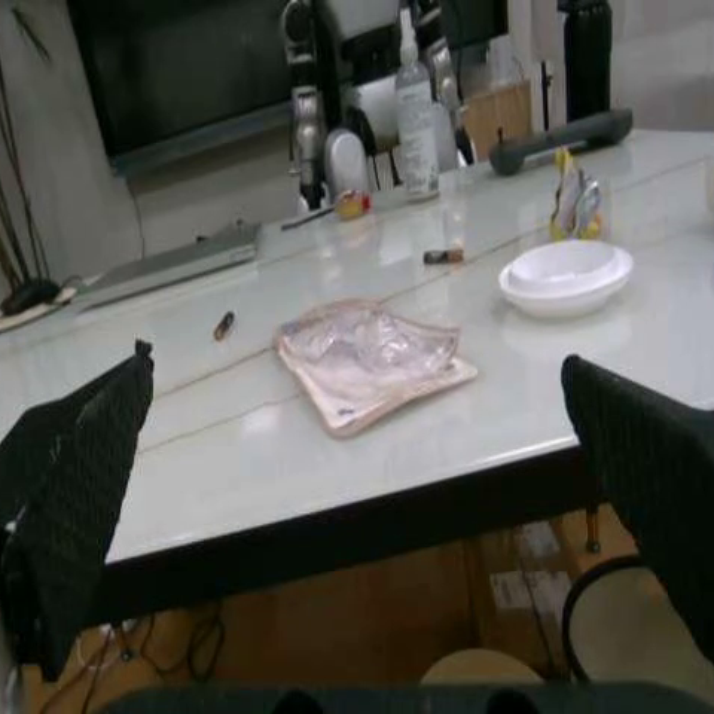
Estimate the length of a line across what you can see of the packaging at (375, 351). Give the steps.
Actual span ≈ 10.5 cm
Opposite edges: (302, 387), (431, 325)
Span in the image = √((431 - 302)² + (387 - 325)²) = 143 px
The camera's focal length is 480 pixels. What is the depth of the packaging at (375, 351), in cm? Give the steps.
Depth = focal length × actual span / span in the image = 480 × 10.5 / 143 = 35.2 cm
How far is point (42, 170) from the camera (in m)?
2.51
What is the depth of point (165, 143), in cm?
234.1
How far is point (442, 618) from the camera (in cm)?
116.9
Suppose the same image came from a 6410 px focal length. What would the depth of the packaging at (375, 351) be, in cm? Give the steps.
Depth = focal length × actual span / span in the image = 6410 × 10.5 / 143 = 470.7 cm
